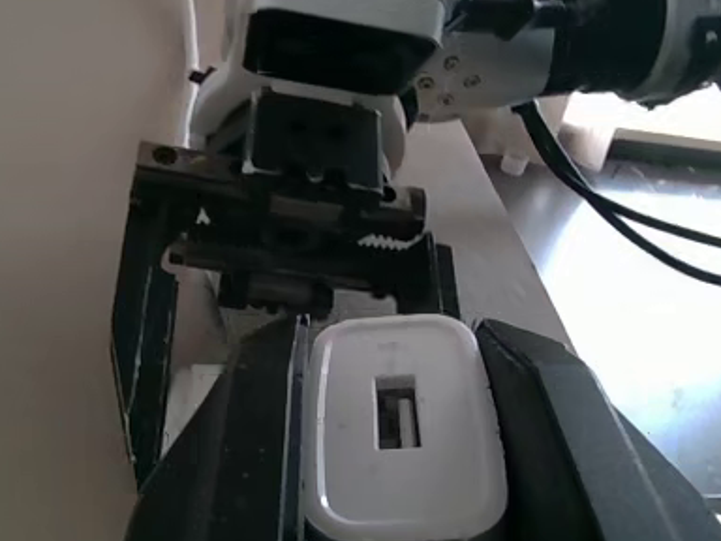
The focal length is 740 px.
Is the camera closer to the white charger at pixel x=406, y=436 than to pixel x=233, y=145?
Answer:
yes
